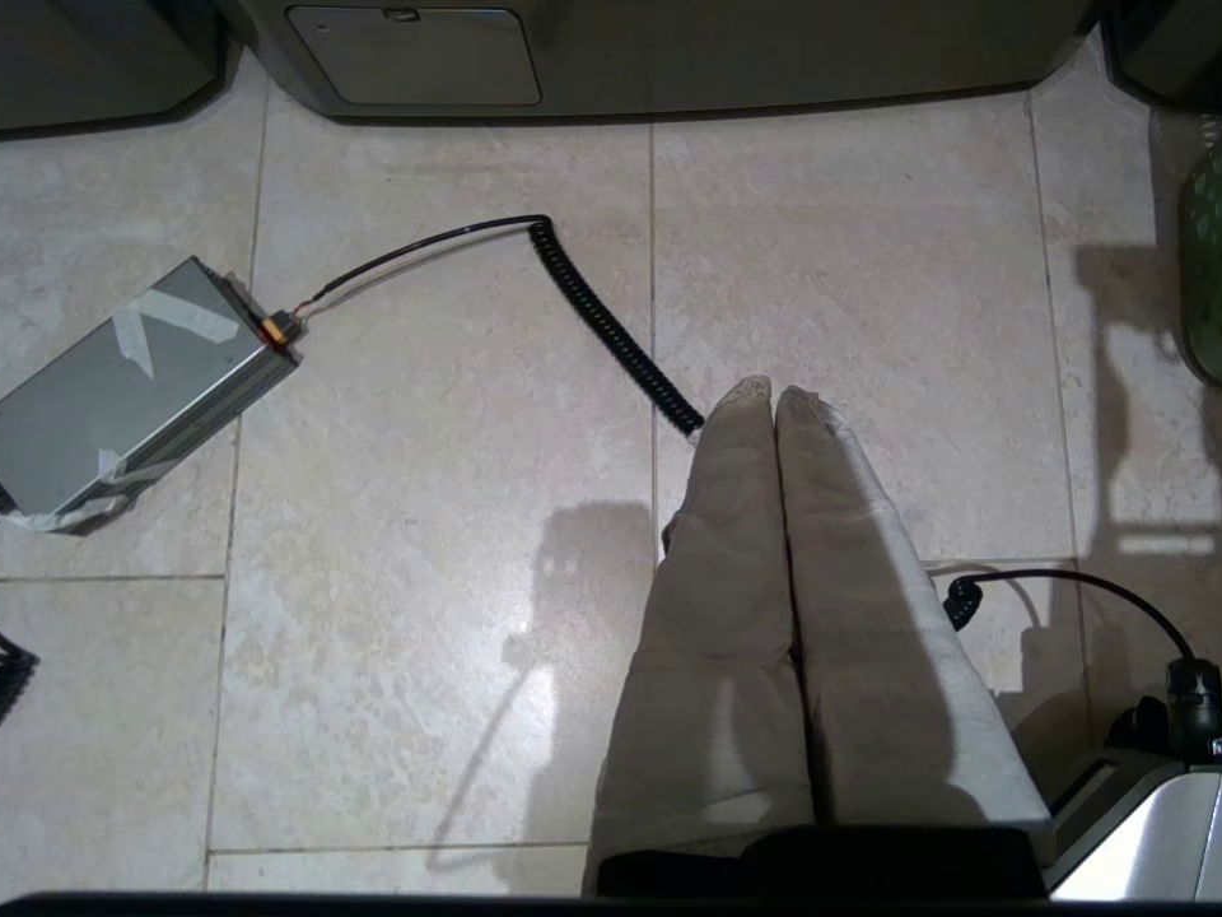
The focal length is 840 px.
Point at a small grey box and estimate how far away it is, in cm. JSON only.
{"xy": [93, 428], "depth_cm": 61.3}
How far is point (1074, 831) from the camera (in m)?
0.404
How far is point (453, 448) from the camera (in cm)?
66.6
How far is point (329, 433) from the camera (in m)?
0.667
